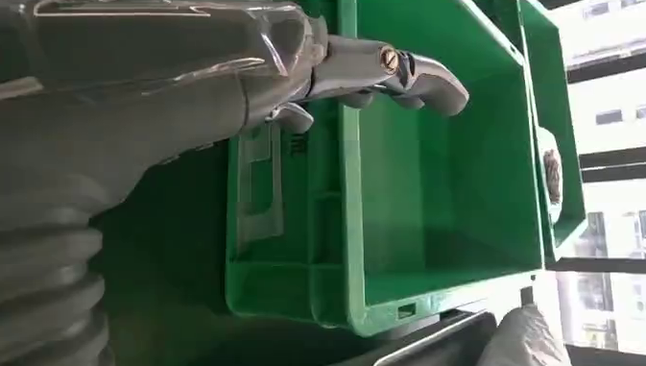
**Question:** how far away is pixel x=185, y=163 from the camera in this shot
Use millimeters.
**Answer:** 287 mm.

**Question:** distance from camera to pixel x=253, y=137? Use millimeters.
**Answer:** 292 mm.

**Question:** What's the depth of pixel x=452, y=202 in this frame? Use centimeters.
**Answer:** 52.1 cm.

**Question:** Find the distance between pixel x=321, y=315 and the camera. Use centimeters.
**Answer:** 22.6 cm.

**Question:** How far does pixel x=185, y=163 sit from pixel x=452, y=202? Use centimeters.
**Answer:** 35.1 cm.

